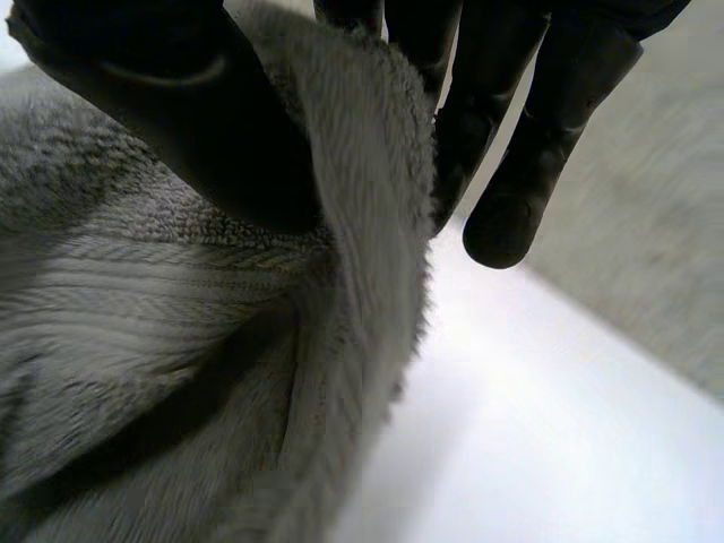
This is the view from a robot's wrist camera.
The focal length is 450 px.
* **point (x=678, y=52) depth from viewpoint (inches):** 19
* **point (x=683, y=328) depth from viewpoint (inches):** 21
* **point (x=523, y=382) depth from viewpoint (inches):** 16
